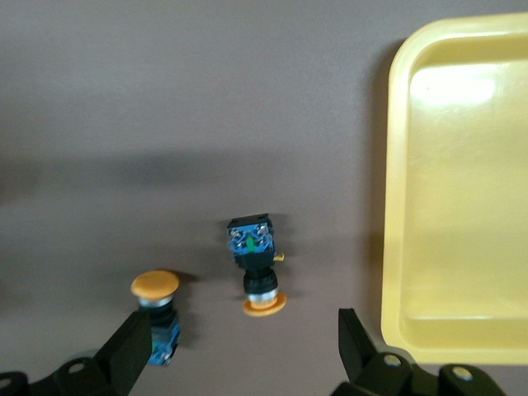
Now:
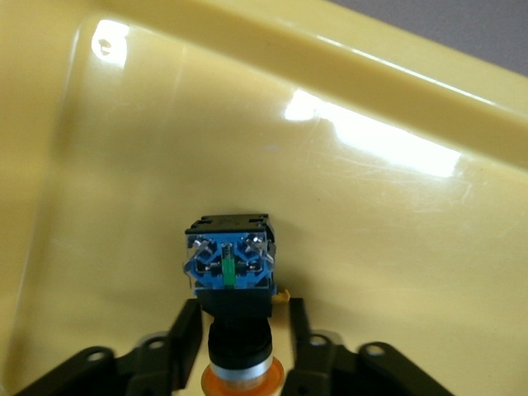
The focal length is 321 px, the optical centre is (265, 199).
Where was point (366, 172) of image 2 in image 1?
out of view
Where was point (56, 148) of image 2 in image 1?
[410, 154]
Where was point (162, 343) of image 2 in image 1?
on the gripper
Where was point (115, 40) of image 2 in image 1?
[433, 80]
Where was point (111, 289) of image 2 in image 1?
[460, 224]
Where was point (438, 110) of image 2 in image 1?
out of view
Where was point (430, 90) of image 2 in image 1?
out of view
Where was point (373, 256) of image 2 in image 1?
out of view
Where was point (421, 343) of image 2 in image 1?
out of view
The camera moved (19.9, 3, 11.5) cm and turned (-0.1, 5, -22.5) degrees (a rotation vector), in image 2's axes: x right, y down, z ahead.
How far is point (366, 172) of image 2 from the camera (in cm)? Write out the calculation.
In image 1: out of view, so can't triangulate
Depth by eye ≈ 14.4 cm
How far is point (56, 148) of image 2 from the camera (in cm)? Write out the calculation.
In image 1: (410, 154)
Lens distortion: small
Without the rotation = (410, 154) rotated by (0.1, -5, 22.5) degrees = (384, 207)
Shift in x = 384 - 56 = 328 px
Pixels from centre = 384 - 265 = 119 px
Depth = (focal length · move right - pixels from centre · move ahead) / shift = (321 · 19.9 - 119 · 11.5) / 328 = (6387.9 - 1368.5) / 328 = 5019.4 / 328 = 15.3 cm
